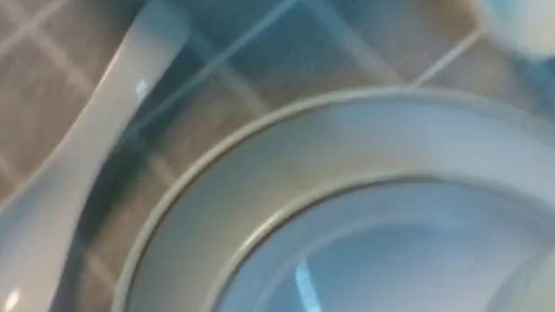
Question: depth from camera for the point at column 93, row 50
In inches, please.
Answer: about 10.4 in

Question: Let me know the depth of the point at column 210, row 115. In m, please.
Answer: about 0.268 m

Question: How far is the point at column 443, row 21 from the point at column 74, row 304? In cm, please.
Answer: about 15.3 cm

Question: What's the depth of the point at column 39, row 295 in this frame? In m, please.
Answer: about 0.255 m

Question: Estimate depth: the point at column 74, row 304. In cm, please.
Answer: about 26.3 cm

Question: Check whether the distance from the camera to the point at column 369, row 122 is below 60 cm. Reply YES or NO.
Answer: YES

